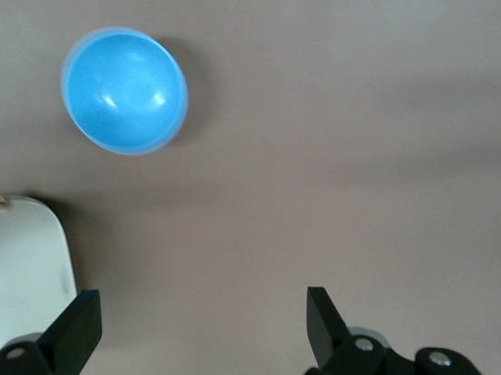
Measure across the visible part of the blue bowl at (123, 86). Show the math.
Physical span ≈ 13.4 cm
Edges: (82, 132), (165, 49)
Apparent span = √((165 - 82)² + (132 - 49)²) = 117 px
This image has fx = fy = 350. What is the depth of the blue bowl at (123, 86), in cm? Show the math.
Distance = focal length × physical span / apparent span = 350 × 13.4 / 117 = 40.1 cm
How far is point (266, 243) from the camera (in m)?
0.499
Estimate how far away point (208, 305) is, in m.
0.532
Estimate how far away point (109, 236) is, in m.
0.496
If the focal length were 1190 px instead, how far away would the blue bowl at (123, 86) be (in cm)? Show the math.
Distance = focal length × physical span / apparent span = 1190 × 13.4 / 117 = 136.3 cm
